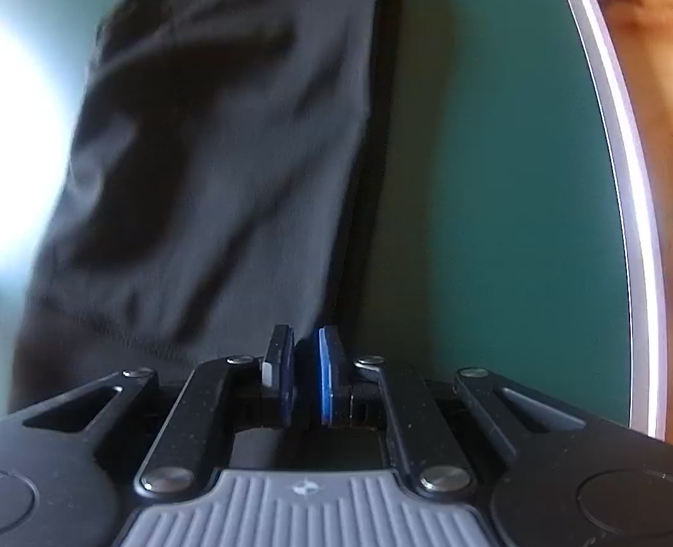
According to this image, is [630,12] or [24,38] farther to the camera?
[24,38]

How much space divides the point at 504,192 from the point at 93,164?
0.183 meters

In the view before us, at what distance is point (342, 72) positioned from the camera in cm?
19.8

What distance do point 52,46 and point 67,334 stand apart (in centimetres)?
22.2

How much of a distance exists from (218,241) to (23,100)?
20.9 cm

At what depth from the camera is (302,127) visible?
0.187m

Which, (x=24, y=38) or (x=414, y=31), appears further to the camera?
(x=24, y=38)

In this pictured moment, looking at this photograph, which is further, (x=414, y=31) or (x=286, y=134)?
(x=414, y=31)

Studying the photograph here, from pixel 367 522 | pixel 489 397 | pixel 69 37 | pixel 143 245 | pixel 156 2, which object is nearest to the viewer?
pixel 367 522

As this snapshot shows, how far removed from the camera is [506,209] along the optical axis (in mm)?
193

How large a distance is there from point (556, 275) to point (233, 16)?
194mm

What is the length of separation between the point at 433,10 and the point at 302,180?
127mm

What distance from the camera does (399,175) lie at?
20.2 cm

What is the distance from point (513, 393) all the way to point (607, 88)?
198 mm

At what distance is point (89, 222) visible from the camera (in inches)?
7.04

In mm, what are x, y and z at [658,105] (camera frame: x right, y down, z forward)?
(179, -87, 202)

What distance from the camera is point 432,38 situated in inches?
8.41

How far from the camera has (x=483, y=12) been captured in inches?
8.40

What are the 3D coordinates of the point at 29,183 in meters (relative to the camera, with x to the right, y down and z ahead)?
(-0.185, -0.051, 0.236)

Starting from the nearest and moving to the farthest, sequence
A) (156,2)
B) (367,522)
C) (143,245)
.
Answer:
1. (367,522)
2. (143,245)
3. (156,2)

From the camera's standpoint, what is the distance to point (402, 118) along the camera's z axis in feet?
0.680

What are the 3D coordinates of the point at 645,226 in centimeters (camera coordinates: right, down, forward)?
(14.8, -1.9, 18.8)

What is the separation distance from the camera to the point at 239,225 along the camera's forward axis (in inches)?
7.10
